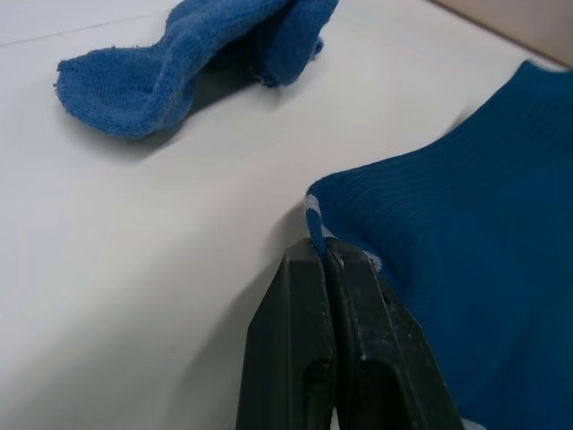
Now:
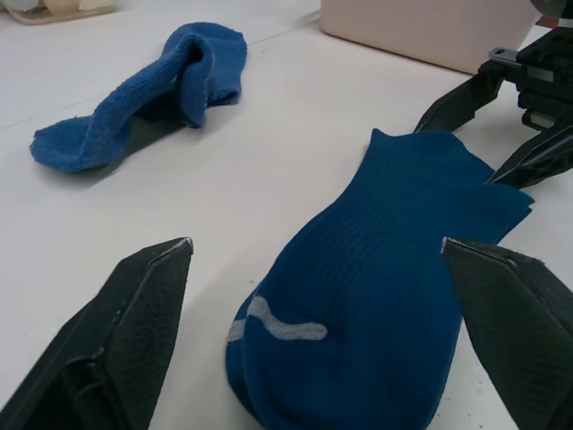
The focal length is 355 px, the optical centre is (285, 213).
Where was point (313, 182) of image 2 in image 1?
hidden
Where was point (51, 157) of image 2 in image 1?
[93, 110]
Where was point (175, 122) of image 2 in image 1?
[242, 74]
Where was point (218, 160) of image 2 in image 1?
[309, 140]
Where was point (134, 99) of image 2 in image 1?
[222, 40]
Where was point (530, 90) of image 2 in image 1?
out of view
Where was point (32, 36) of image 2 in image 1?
out of view
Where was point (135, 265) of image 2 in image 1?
on the gripper
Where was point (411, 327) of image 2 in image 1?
out of view
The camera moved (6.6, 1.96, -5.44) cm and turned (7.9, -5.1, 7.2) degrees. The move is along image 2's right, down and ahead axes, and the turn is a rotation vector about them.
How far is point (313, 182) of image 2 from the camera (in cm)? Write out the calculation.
Same point in image 1: hidden, so can't triangulate
Estimated depth: about 21.7 cm
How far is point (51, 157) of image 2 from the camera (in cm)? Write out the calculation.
Same point in image 1: (93, 110)
Lens distortion: small
Without the rotation = (93, 110) rotated by (-7.9, 5.1, -7.2) degrees = (129, 185)
Disparity in x = 129 - 51 = 78 px
Pixels from centre = 129 - 285 = -156 px
Depth = (focal length * move right - pixels from centre * move ahead) / disparity = (355 * 6.6 - (-156) * (-5.44)) / 78 = (2343 - 848.64) / 78 = 1494.36 / 78 = 19.2 cm
